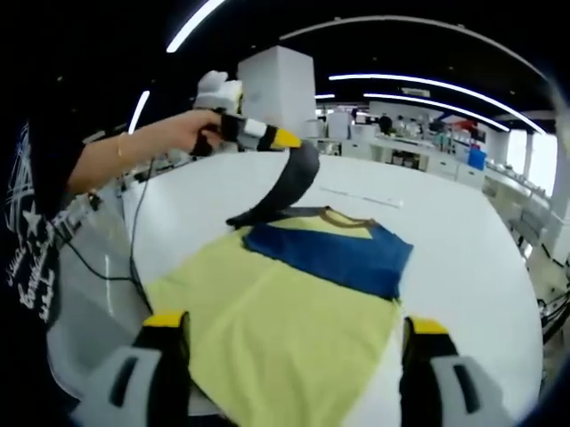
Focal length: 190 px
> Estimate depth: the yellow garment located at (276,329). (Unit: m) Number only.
0.204
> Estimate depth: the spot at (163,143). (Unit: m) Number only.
0.200
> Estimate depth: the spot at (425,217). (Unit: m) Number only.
0.416
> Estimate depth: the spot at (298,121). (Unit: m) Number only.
2.727
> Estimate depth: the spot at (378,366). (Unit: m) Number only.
0.149
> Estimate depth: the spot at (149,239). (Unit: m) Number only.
0.401
